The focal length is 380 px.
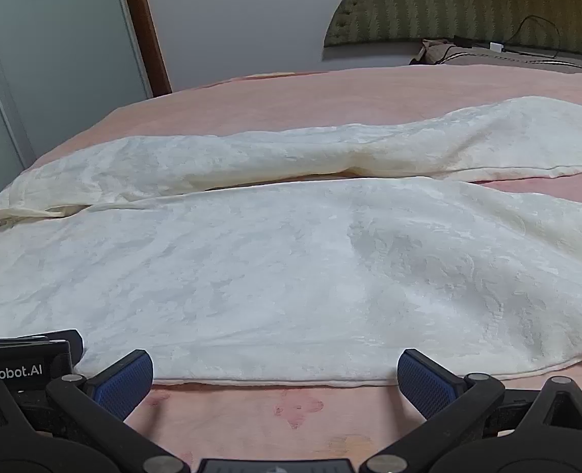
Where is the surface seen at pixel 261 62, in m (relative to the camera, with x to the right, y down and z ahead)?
(-0.116, -0.720, 1.466)

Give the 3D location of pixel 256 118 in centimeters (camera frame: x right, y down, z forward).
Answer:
(-4.6, -16.4, 51.4)

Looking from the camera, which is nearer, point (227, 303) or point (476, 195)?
point (227, 303)

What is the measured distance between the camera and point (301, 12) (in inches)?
51.69

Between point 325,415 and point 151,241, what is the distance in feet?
0.63

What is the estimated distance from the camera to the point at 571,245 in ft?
0.66

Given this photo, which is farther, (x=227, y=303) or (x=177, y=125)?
(x=177, y=125)

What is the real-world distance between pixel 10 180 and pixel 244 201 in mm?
899

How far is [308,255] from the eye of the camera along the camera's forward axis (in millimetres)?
239

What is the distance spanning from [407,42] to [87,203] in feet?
4.39

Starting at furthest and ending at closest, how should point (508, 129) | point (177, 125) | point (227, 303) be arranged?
1. point (177, 125)
2. point (508, 129)
3. point (227, 303)

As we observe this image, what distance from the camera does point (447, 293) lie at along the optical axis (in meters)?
0.19

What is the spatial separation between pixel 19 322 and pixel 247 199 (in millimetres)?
201

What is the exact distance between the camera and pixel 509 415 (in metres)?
0.08

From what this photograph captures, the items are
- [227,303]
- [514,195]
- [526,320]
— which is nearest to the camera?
[526,320]

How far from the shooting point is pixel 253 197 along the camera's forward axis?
30.5 cm

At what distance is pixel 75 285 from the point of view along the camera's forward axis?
24.8 centimetres

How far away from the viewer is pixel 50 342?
5.33 inches

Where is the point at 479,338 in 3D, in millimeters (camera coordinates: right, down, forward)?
(91, 47, 163)

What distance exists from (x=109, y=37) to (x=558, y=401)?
5.360 feet

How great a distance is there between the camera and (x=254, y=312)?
8.01 inches

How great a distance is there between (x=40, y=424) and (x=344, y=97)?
21.84 inches

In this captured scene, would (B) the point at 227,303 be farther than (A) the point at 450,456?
Yes
